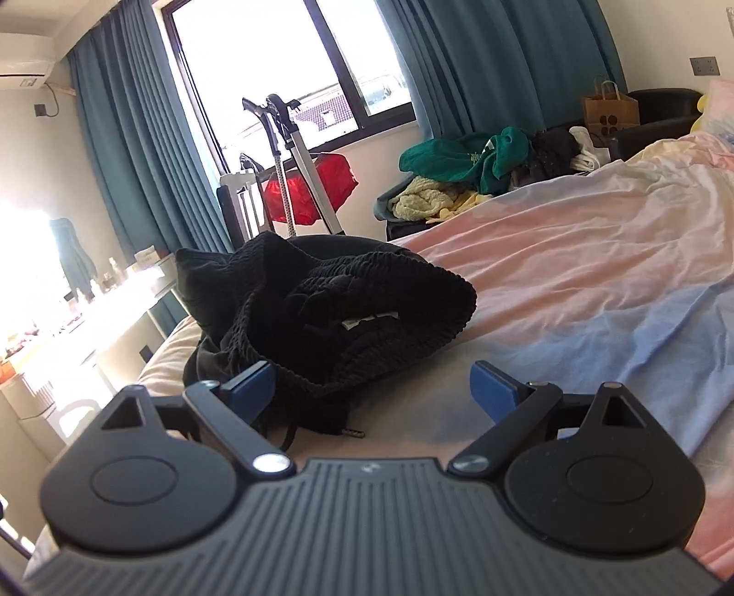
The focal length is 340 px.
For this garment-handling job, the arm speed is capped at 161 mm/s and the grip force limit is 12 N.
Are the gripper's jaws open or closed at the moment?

The gripper is open, with its two fingers spread wide apart.

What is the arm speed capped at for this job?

161 mm/s

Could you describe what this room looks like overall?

It's a bright bedroom with a large window, blue-grey curtains and a bed covered in pink, blue and cream bedding. A dark garment lies on the bed, with a pile of clothes and a brown paper bag further back. On the left there is a white table with small items on it, and an air conditioner is mounted high on the wall.

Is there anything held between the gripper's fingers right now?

No, the gripper isn't holding anything.

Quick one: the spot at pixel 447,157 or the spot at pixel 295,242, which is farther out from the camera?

the spot at pixel 447,157

